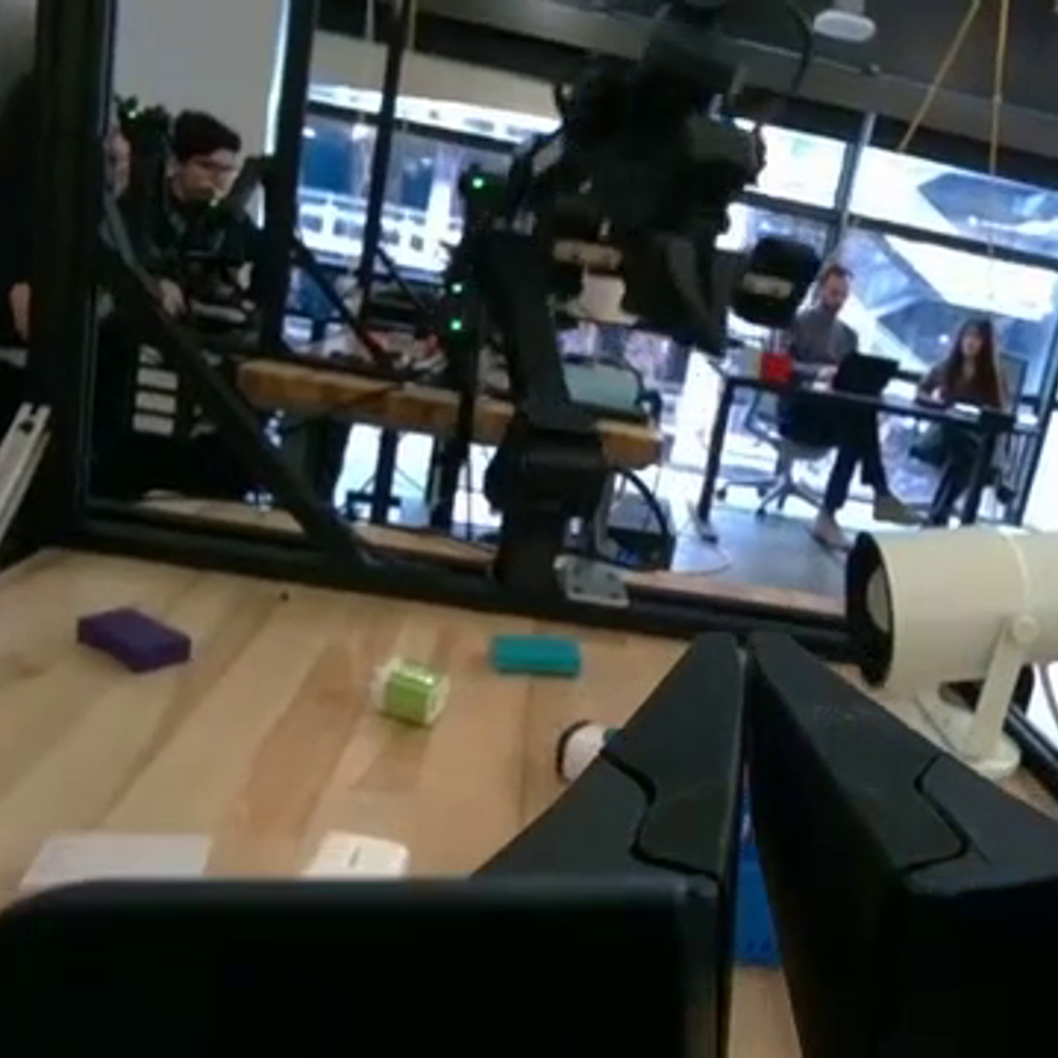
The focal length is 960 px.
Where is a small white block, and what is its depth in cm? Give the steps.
Location: (357, 856)
Endpoints: (318, 855), (407, 855)
Span in pixels = 407 - 318 = 89 px
Real span ≈ 3.6 cm
Depth = focal length · real span / span in pixels = 960 · 3.6 / 89 = 38.8 cm
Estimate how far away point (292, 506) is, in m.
0.746
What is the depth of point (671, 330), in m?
0.577
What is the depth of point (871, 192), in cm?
408.8
